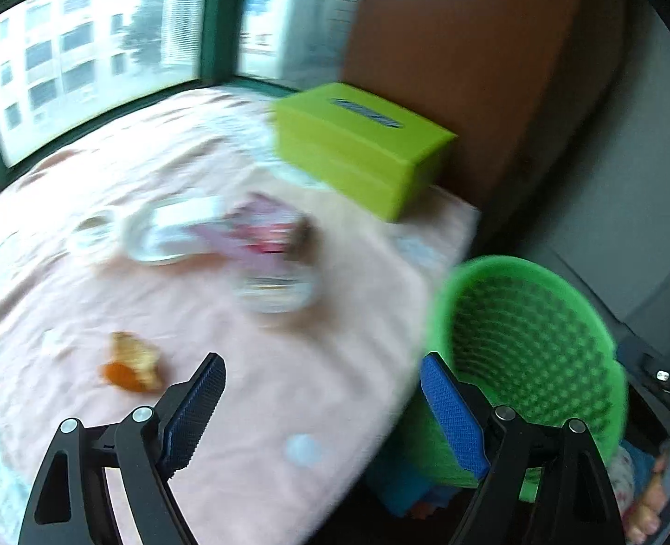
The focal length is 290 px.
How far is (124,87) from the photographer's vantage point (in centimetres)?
43.8

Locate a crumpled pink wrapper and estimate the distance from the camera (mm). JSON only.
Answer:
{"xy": [266, 228], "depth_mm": 237}

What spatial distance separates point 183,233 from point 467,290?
0.926ft

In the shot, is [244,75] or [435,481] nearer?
[435,481]

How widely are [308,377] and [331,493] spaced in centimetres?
8.9

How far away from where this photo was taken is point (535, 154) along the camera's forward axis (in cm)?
52.7

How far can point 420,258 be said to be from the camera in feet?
1.017

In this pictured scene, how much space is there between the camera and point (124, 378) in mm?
151

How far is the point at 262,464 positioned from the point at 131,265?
0.219 metres

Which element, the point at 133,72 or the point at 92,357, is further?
the point at 133,72

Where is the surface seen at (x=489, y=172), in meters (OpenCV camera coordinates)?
(0.231, -0.149, 0.361)

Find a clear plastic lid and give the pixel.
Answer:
[159, 238]

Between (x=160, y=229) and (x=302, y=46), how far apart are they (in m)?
0.938

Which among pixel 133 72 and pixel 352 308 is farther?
pixel 133 72

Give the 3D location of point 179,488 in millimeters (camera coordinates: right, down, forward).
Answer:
(-102, 145, 129)

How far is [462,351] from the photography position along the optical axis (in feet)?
1.270

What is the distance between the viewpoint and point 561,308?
28.2 cm

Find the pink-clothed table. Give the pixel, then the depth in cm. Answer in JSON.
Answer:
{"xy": [275, 405], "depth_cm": 18.4}

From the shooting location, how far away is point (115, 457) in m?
0.050

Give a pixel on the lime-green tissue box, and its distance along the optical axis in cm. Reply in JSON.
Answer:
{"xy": [359, 150], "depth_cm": 29.3}

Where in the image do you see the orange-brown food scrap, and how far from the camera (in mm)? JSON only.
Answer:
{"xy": [133, 364], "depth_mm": 160}

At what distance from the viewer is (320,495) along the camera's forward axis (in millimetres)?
148
